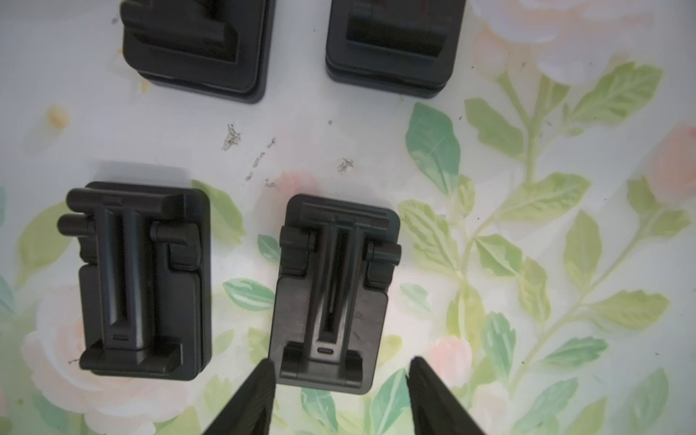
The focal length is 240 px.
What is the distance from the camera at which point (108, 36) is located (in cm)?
13.9

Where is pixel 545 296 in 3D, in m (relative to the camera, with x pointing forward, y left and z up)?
(0.169, -0.141, -0.045)

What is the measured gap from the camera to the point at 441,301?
16.8cm

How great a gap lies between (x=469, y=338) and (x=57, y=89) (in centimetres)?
29.8

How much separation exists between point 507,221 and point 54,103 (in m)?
0.287

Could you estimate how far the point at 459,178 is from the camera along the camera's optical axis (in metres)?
0.155

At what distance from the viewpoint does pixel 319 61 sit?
14.3 cm

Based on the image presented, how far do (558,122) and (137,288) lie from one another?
0.265 meters

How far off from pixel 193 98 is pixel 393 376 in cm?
21.6

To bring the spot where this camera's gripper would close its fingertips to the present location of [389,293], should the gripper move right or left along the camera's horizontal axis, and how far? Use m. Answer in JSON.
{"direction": "right", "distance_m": 0.032}

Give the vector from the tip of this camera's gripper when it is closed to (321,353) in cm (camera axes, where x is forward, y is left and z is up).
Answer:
(4.4, 1.2, -1.7)

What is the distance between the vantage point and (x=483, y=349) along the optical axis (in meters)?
0.174

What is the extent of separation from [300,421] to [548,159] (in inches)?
9.41

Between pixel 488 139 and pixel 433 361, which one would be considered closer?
pixel 488 139

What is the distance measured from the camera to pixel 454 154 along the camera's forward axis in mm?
153

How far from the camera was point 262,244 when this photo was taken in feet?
0.523

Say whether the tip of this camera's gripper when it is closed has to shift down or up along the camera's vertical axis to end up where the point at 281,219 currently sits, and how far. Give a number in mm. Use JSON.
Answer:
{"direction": "up", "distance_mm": 55}

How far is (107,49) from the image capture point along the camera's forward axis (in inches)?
5.50

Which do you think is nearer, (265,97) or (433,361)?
(265,97)

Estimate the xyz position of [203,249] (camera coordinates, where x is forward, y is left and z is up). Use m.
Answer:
(0.151, 0.086, -0.013)

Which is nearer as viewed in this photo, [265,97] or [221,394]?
[265,97]

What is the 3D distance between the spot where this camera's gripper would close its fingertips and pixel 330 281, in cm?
4.8

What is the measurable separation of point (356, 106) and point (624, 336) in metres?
0.242

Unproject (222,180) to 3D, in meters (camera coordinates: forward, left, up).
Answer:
(0.153, 0.075, 0.027)

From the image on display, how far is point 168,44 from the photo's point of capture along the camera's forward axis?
0.388 feet
